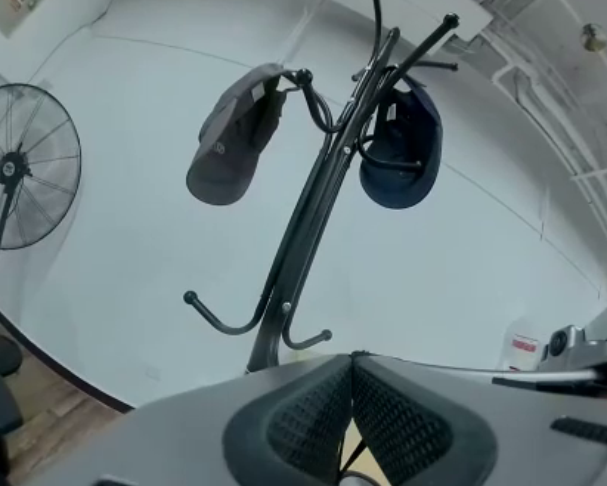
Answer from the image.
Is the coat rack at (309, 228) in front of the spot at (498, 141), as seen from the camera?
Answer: yes
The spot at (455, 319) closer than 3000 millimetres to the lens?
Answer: yes
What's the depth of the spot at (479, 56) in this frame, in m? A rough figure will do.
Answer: about 1.21 metres
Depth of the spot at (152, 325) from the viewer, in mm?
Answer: about 1083 millimetres
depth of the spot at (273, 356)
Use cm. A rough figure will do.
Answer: about 30 centimetres
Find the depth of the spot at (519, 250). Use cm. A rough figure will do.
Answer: about 138 centimetres
